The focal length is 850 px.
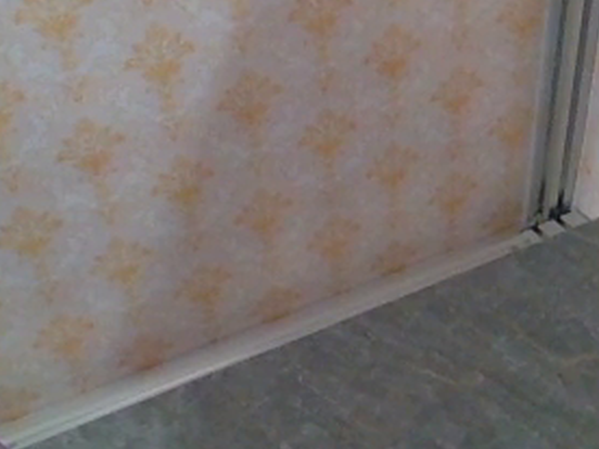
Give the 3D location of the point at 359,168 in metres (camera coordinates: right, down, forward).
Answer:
(0.057, -0.054, 0.830)

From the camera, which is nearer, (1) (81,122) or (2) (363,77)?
(1) (81,122)

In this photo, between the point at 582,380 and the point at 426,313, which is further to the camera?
the point at 426,313

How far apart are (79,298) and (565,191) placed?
20.76 inches

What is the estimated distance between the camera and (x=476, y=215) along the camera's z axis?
0.942 meters

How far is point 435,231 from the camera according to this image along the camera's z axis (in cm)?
92.7

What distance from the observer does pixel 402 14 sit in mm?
755

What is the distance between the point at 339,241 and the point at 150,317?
20.6 cm

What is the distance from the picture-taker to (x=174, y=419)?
0.735 m

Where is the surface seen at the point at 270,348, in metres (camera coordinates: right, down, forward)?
(-0.028, 0.116, 0.797)

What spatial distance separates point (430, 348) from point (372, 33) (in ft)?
0.941

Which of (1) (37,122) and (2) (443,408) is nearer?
(1) (37,122)

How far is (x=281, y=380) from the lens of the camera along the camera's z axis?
763 millimetres

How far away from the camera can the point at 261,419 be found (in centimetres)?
72.8

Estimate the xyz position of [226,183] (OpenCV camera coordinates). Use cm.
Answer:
(-6.7, -3.7, 77.0)

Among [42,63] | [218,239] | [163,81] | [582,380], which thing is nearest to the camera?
[42,63]

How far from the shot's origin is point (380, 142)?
826 millimetres

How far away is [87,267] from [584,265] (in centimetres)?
47.8

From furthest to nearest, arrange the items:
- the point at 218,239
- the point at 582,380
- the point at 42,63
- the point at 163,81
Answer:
the point at 218,239 > the point at 582,380 > the point at 163,81 > the point at 42,63

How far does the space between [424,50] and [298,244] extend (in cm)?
22.1

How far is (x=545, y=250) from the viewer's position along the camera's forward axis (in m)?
0.871

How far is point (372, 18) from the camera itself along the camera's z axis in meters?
0.744

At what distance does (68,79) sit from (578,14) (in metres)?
0.474
